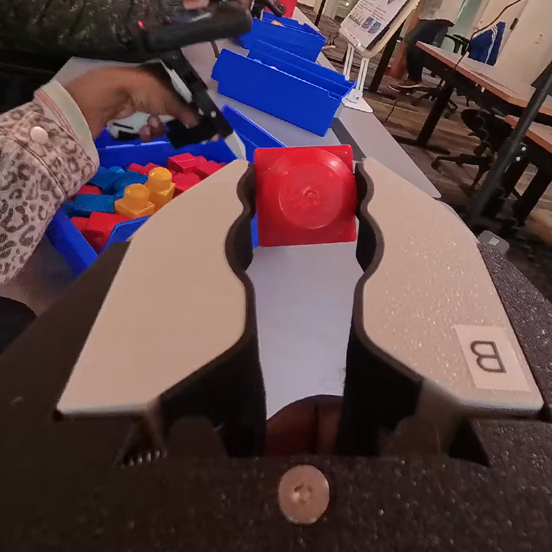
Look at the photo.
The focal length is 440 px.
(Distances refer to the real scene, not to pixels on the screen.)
How far is pixel (290, 402) located from pixel (179, 198)?
=> 34 cm
Range to pixel (298, 369)?
=> 45 cm
Is it the case that pixel (290, 402) is closer to the camera than pixel (179, 198)? Write 1 for yes and 0 for no.
=> 0
Which is closer to the camera if you compare pixel (492, 74) and pixel (191, 212)?
=> pixel (191, 212)
Work out whether pixel (492, 318) or pixel (343, 163) is the more distant one.
=> pixel (343, 163)
In the actual world, pixel (191, 212) is how far from pixel (343, 163)?
=> 4 cm
